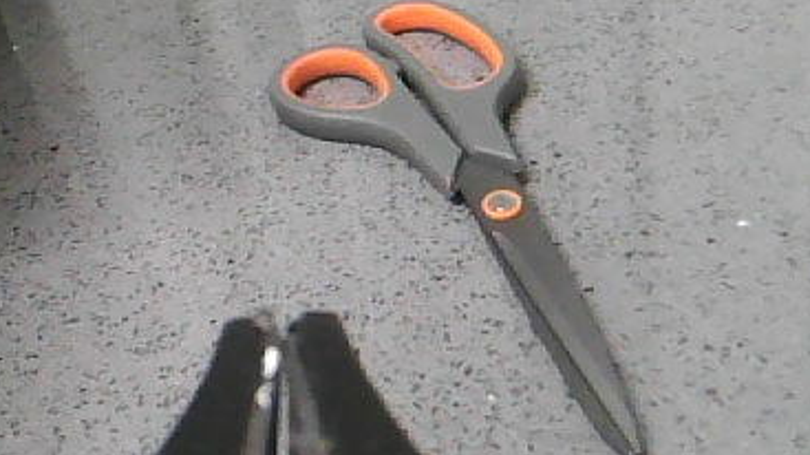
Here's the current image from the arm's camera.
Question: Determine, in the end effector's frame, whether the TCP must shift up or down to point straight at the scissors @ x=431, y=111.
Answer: down

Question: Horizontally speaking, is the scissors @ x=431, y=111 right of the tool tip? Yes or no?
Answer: yes

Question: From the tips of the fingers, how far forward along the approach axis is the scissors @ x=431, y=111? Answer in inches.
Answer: 8.8

